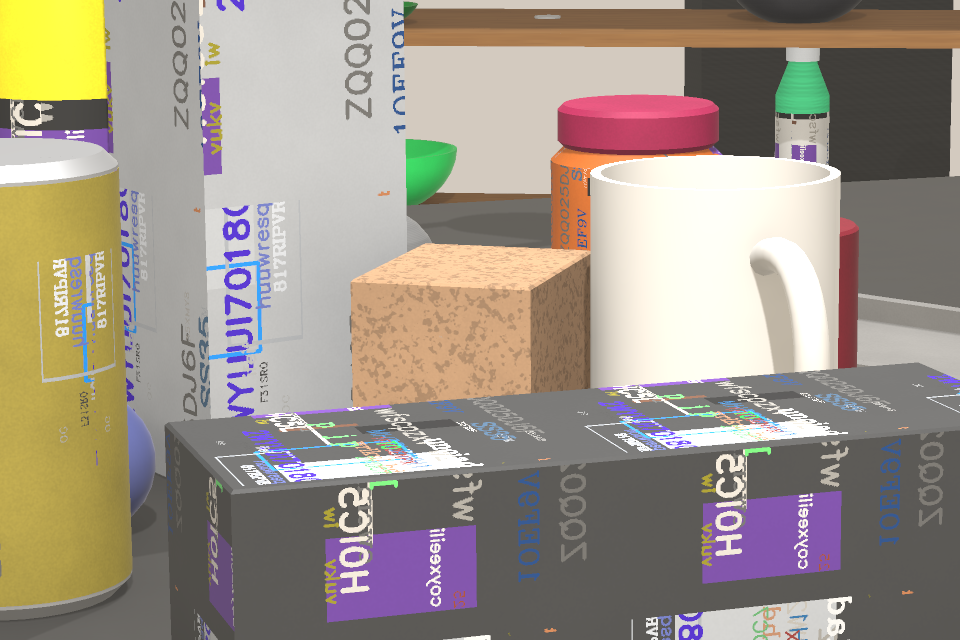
Can you see whether pixel 205,97 or pixel 586,184 is farther from the camera?
A) pixel 205,97
B) pixel 586,184
Answer: B)
Can you see whether pixel 191,557 or pixel 544,239 is farther from the camera?
A) pixel 191,557
B) pixel 544,239
Answer: B)
Can you see whether pixel 406,308 or pixel 904,114 is farther from the camera?
A) pixel 904,114
B) pixel 406,308
Answer: A)
Tell me if pixel 267,22 is beyond 1 meter from the camera.
A) Yes
B) No
Answer: B)
Can you estimate how far pixel 406,308 is from pixel 205,97?
A) 0.089 meters
B) 0.142 meters
C) 0.035 meters
D) 0.056 meters
Answer: A)
Work out how far pixel 904,114 is from pixel 267,22.
A) 1.404 meters
B) 2.793 meters
Answer: B)
